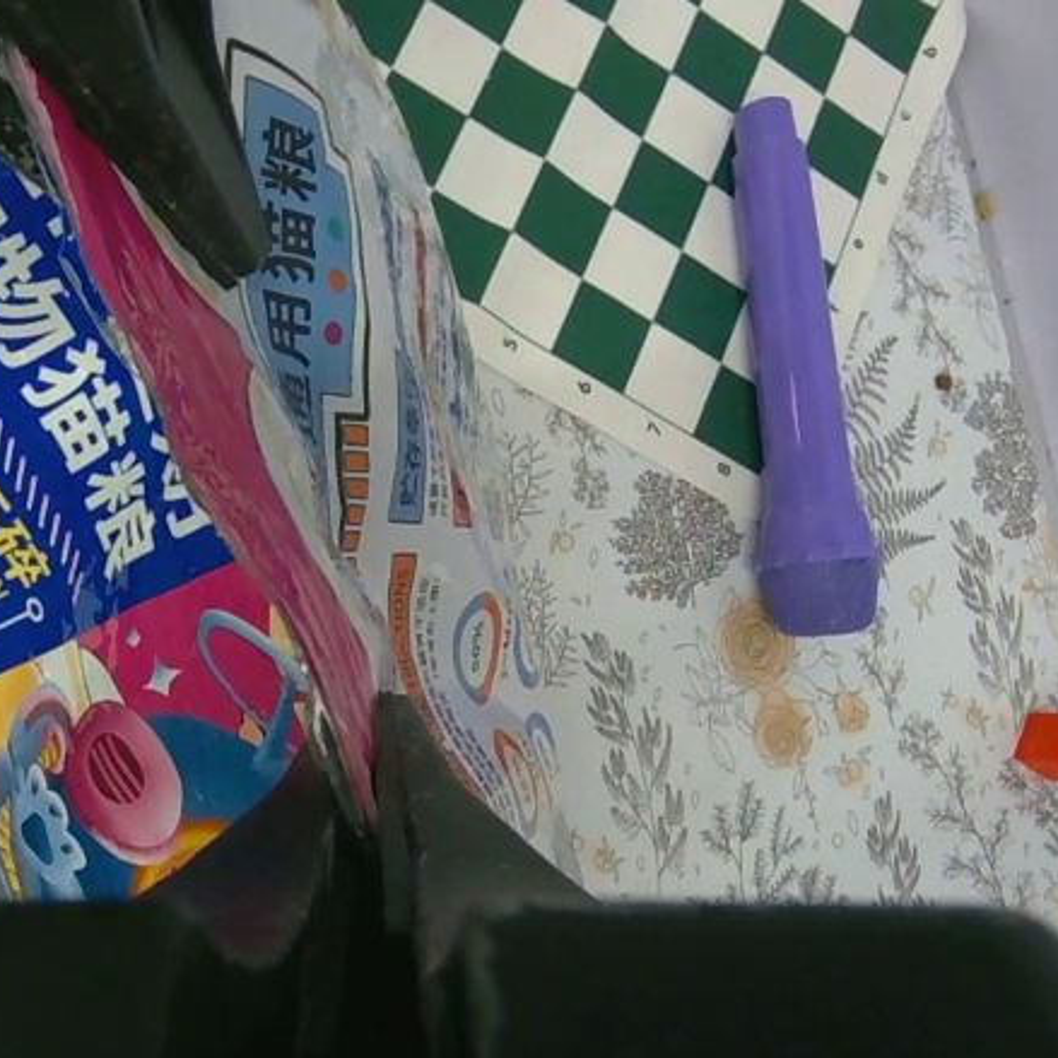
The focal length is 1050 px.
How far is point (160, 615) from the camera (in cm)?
18.2
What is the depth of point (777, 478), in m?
0.440
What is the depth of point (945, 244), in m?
0.503
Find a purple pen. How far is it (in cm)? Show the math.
Location: (818, 548)
Opposite edges: (793, 118), (823, 635)
Size in pixels = sqrt((823 - 793)**2 + (635 - 118)**2) = 518 px
Actual size ~ 22.5 cm
Distance = focal length * actual size / size in pixels = 1050 * 22.5 / 518 = 45.6 cm
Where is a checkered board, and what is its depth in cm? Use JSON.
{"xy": [569, 97], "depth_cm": 45.0}
